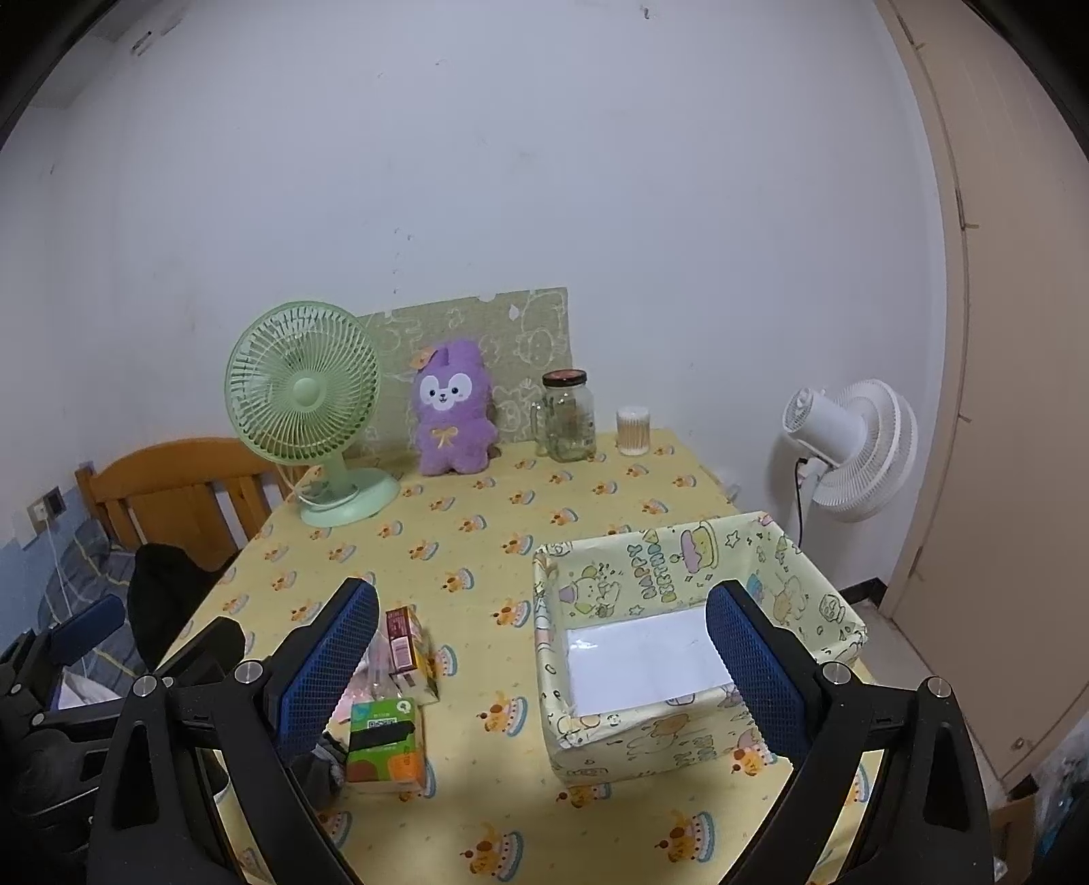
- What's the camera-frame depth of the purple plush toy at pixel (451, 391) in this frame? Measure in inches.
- 26.1in
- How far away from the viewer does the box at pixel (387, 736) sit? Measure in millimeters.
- 234mm
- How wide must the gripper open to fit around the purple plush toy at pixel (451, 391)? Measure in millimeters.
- 123mm
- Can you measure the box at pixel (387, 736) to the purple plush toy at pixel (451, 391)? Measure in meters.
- 0.530m
